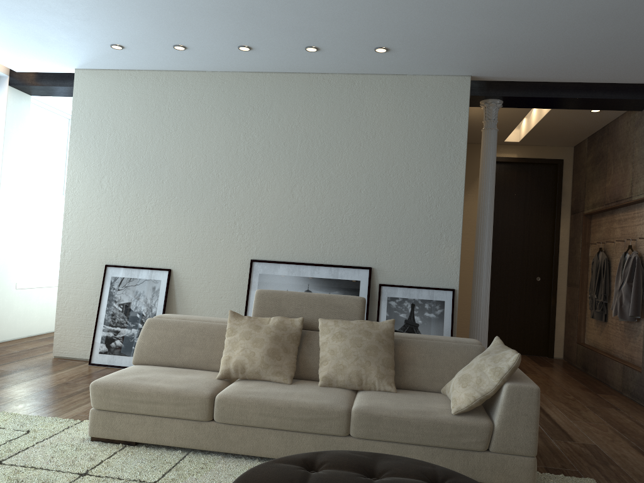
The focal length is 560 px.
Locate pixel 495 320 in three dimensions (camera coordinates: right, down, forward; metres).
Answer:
(2.49, 1.14, 8.03)

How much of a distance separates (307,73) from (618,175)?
362 cm

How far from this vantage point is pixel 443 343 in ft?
12.1

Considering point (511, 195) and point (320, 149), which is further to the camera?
point (511, 195)

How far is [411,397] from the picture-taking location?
11.0ft

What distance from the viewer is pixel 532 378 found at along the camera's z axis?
6.26 m

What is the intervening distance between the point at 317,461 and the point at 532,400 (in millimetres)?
1317

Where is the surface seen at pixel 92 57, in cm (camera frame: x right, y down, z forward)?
(-224, -179, 543)

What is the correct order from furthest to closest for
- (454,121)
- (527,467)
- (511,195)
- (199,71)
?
(511,195) > (199,71) > (454,121) > (527,467)

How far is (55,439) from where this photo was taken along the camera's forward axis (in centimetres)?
331

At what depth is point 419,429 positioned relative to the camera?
3.03 metres

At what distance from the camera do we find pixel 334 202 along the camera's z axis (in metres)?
5.38

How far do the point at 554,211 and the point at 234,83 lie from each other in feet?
16.3

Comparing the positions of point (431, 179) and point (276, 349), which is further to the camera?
point (431, 179)

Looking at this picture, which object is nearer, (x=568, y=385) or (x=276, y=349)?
(x=276, y=349)

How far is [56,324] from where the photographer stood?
18.8ft

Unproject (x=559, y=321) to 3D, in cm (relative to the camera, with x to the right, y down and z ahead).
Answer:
(333, 112, 782)

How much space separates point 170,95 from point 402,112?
2336 millimetres

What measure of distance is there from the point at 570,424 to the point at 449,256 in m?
1.71

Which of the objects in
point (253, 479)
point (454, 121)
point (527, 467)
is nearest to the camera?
point (253, 479)

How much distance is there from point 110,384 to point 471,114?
16.5 ft

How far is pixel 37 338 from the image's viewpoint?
6795mm

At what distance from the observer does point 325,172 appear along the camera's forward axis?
5404 millimetres
